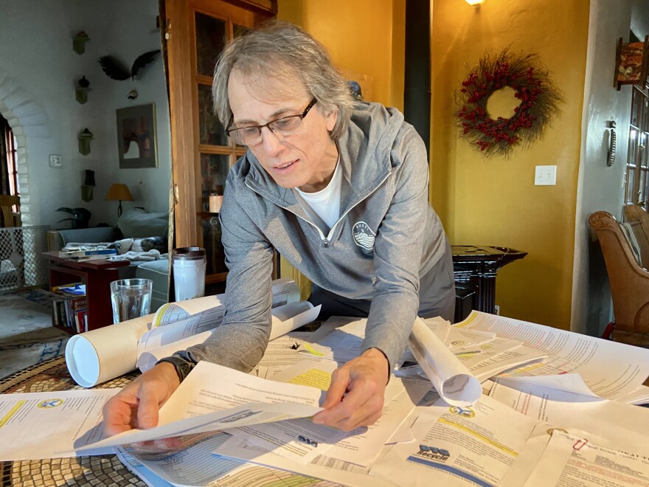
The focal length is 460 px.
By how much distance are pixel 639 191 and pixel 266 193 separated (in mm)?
4110

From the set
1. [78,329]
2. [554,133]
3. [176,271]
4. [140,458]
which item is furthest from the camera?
[78,329]

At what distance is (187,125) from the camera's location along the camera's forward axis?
7.95 feet

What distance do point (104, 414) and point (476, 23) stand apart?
3.02 m

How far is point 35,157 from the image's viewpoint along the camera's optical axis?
5.60 m

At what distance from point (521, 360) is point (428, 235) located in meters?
0.43

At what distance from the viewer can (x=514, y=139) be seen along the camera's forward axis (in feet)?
9.02

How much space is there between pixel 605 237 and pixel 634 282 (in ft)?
0.89

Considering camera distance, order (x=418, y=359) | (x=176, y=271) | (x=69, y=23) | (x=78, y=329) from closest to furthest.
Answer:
(x=418, y=359)
(x=176, y=271)
(x=78, y=329)
(x=69, y=23)

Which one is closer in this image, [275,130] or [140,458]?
[140,458]

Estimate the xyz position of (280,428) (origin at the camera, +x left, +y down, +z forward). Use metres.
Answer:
(0.06, 0.23, 0.59)

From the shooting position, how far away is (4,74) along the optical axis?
5273 mm

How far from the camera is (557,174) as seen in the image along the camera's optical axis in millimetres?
2648

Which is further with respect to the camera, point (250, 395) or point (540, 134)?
point (540, 134)

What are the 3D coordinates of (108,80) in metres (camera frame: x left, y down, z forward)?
(2.92, -2.21, 6.27)

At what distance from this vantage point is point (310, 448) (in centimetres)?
55

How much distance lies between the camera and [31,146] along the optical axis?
555 cm

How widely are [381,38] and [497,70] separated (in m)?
0.83

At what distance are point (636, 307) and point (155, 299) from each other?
2.88 meters

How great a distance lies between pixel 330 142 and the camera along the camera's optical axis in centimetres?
93

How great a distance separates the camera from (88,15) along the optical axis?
19.6ft

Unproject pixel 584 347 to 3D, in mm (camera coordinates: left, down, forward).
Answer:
(-475, 191, 847)

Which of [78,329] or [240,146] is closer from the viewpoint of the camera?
[240,146]
